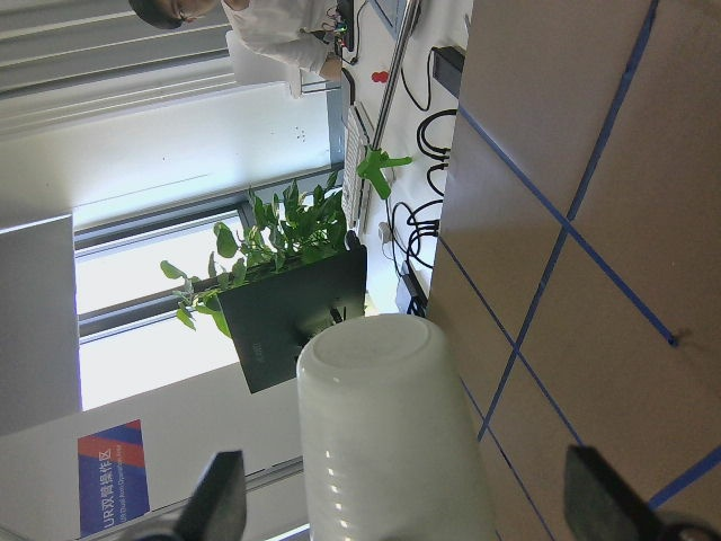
the point at [700, 169] vs the point at [530, 185], which is further away the point at [530, 185]
the point at [159, 415] vs the point at [699, 20], which is further away the point at [159, 415]
the point at [651, 54] vs the point at [567, 159], which is further away the point at [567, 159]
I want to know how far the point at [159, 415] is from the point at [700, 169]. In millimetres, please. 2727 mm
In this picture, how far from the camera is the point at [239, 307]? In millimetres, please. 1058 mm
